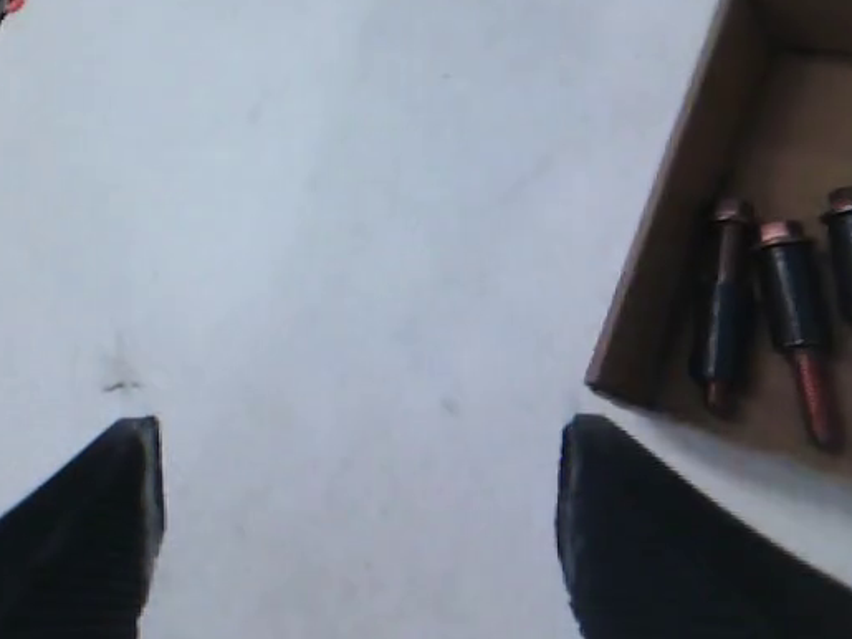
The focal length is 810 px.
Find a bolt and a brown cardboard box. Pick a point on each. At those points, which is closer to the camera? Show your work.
Bolt: pixel (798, 313), depth ≈ 26.3 cm
Brown cardboard box: pixel (775, 129), depth ≈ 29.4 cm
Depths: 26.3 < 29.4
Closer to the camera: bolt
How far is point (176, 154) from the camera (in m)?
0.47
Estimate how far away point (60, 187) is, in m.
0.52
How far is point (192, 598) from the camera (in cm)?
36.9
